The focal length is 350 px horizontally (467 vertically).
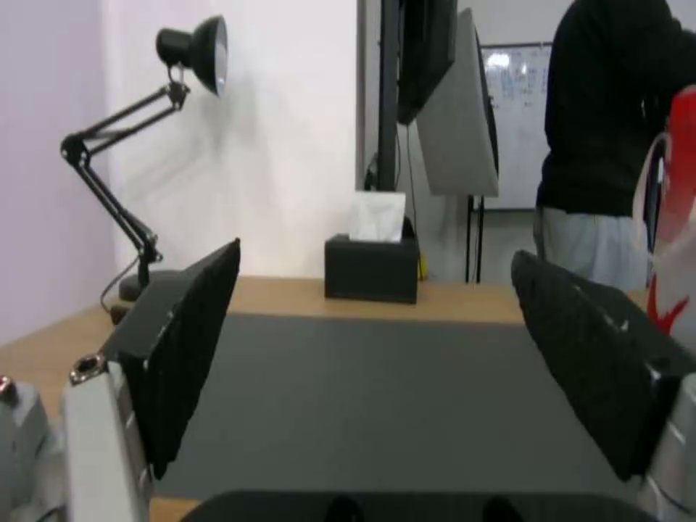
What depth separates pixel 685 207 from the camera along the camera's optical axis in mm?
473

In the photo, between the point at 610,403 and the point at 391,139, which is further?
the point at 391,139

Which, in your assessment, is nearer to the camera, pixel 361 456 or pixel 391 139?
pixel 361 456

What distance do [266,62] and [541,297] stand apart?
917mm

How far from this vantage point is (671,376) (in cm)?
7.1

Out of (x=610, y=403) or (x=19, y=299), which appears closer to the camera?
(x=610, y=403)

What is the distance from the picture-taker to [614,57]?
44.94 inches

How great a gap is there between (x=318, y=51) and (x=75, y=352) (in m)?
0.699

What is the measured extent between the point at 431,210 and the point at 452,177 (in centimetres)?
101.6

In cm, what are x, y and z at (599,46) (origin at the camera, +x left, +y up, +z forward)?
(-85.1, 54.7, 117.0)

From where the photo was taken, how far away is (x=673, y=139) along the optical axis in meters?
0.477

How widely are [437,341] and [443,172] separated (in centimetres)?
163.4

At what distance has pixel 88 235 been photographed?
3.170ft

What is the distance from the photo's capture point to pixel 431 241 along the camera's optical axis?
3079mm

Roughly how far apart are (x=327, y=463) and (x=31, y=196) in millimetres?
904

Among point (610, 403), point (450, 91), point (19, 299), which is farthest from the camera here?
point (450, 91)

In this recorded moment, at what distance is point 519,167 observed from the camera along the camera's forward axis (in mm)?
2678

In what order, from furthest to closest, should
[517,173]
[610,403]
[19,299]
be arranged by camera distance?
[517,173] → [19,299] → [610,403]

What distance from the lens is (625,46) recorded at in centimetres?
110.2

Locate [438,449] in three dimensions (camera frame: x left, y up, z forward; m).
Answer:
(-0.093, -0.140, 0.350)

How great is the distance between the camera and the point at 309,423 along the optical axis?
1.262 feet

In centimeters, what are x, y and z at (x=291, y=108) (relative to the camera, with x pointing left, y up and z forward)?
(13.9, 29.8, 90.3)

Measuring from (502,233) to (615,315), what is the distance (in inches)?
121.94
